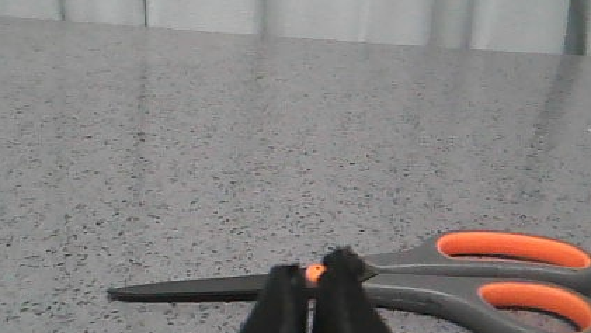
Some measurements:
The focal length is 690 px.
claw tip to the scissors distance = 7.3 inches
